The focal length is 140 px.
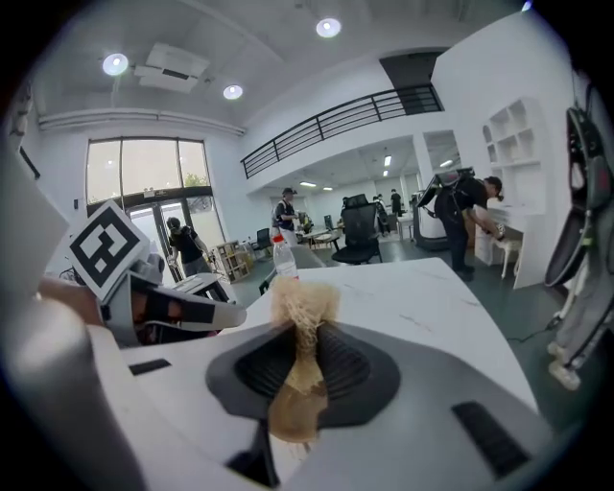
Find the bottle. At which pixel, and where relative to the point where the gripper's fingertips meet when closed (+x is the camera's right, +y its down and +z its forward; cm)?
(284, 257), offset (-6.9, -2.4, 33.6)

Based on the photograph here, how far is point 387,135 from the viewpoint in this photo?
251.0cm

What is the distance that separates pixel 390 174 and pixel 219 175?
585.9cm

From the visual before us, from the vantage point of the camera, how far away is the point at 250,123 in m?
3.826

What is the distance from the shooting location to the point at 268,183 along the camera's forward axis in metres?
4.193

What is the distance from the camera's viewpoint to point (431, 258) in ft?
1.575

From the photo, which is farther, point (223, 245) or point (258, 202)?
point (258, 202)

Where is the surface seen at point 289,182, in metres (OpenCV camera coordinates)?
(-0.692, -2.302, 4.794)

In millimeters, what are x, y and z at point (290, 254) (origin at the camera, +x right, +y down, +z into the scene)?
(-59, 20, 453)

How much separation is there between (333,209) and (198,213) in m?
4.782

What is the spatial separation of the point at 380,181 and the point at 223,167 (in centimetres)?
556.5

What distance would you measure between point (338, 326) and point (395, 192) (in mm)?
5905

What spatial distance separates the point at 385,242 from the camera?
3.330m

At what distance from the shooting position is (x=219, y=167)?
12.063 ft

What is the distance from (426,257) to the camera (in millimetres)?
1939

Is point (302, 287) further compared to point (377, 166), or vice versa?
point (377, 166)

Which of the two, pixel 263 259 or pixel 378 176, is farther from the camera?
pixel 378 176

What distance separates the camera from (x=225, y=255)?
291.2cm
